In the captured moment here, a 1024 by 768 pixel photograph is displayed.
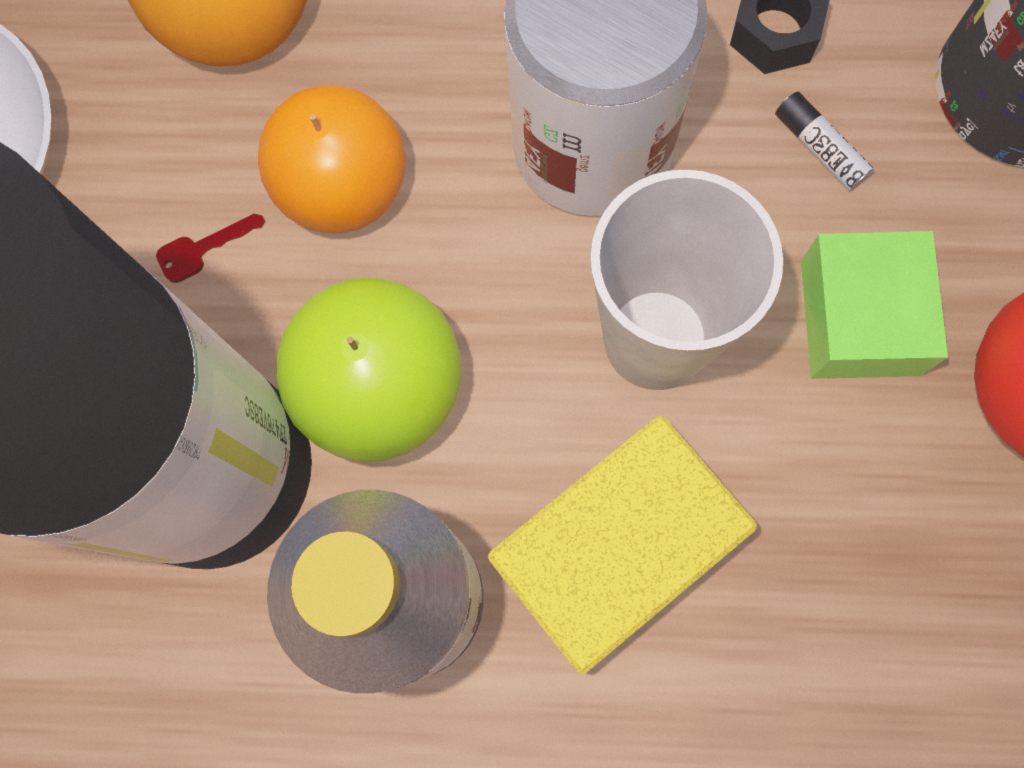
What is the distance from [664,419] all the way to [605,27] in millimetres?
152

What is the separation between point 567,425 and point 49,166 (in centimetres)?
27.3

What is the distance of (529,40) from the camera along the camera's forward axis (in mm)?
374

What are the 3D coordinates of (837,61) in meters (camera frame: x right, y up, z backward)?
(0.153, 0.152, -0.489)

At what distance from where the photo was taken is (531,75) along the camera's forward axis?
1.230 ft

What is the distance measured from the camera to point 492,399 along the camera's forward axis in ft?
1.497

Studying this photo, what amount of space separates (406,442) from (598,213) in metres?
0.141

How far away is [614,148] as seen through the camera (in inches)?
15.94

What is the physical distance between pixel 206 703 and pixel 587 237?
259mm

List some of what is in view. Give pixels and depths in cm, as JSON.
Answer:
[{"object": "battery", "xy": [824, 141], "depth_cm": 46.5}, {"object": "bottle", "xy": [373, 593], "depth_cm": 30.3}]

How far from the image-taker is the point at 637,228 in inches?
15.59

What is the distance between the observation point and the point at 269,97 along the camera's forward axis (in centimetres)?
49.4

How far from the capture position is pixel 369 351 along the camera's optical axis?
0.391m

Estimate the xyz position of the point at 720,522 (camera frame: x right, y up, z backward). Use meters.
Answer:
(0.082, -0.054, -0.407)

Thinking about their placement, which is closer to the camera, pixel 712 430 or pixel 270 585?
pixel 270 585

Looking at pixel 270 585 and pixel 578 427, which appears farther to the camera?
pixel 578 427

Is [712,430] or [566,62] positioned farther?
[712,430]

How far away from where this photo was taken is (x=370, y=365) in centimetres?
39.1
